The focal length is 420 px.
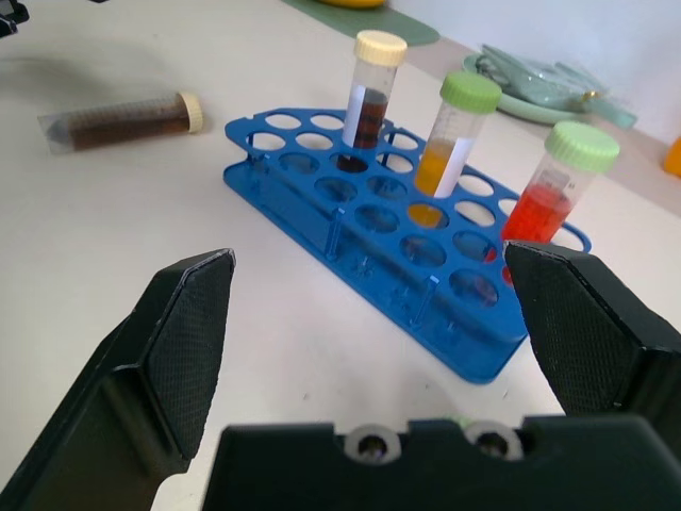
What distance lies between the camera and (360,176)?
11.41 inches

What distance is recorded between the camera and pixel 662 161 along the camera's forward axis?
53.7 centimetres

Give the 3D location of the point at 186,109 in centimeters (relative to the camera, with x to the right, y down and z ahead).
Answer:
(-12.4, -11.8, 34.3)

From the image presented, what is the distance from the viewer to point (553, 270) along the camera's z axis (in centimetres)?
8.2

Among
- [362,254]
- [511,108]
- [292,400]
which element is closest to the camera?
[292,400]

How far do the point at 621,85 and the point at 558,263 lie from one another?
66.7 cm

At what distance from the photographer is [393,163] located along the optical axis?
0.348 meters

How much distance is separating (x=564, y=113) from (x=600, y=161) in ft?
1.204

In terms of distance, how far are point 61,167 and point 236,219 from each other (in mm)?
129

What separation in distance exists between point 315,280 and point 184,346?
19.8cm

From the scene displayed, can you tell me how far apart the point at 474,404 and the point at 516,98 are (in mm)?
456

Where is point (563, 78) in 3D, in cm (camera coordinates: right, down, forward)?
(29.5, -23.1, 55.0)

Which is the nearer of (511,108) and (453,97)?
(453,97)

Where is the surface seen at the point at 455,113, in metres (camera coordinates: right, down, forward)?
(0.070, -0.084, 0.251)

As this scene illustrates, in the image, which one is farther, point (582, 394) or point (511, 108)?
point (511, 108)

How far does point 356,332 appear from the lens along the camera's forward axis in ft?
0.812

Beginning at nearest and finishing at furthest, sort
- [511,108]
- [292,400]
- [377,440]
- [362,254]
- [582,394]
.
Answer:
[377,440] → [582,394] → [292,400] → [362,254] → [511,108]

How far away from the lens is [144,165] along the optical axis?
1.031 feet

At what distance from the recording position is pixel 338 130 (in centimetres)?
33.4

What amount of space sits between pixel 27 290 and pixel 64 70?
0.901 ft

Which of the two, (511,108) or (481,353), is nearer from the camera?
(481,353)

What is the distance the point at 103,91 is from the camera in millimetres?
381

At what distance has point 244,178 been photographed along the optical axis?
324 mm
